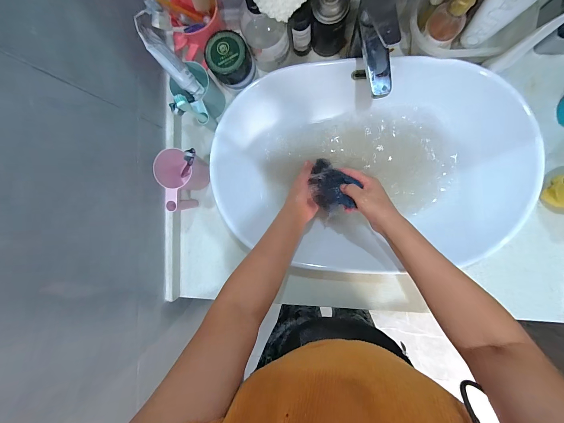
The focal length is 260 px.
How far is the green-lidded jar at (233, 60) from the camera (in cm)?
47.4
